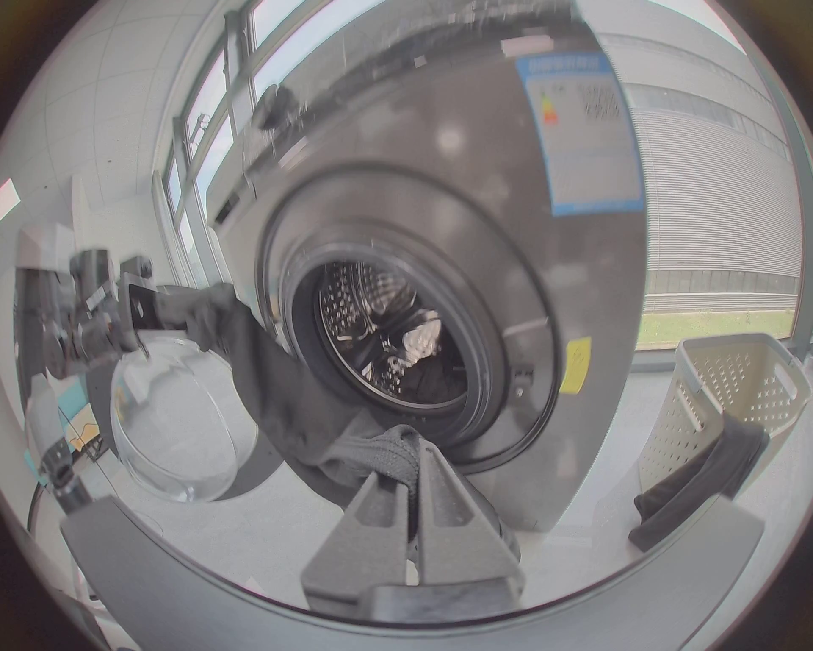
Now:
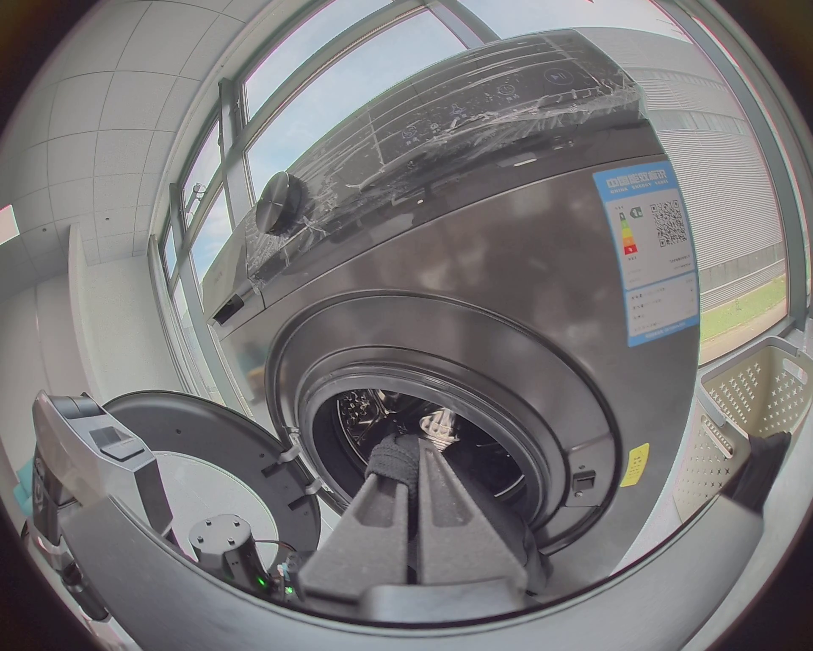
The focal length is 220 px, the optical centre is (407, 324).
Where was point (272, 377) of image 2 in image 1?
[261, 266]
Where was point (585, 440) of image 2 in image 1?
[521, 321]
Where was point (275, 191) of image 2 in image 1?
[267, 99]
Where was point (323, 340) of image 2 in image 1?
[301, 220]
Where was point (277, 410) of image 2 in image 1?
[265, 299]
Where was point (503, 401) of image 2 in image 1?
[443, 267]
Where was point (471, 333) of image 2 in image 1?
[413, 199]
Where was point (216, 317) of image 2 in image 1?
[217, 218]
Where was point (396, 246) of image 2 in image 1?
[356, 128]
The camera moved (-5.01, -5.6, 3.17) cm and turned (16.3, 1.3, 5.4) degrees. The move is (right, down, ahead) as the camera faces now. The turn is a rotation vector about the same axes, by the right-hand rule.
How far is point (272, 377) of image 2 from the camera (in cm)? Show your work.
Same point in image 1: (261, 266)
Lens distortion: too large to triangulate
Depth by eye ≈ 26.8 cm
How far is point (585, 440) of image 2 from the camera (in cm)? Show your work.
Same point in image 1: (521, 321)
Lens distortion: too large to triangulate
Depth by eye ≈ 13.4 cm
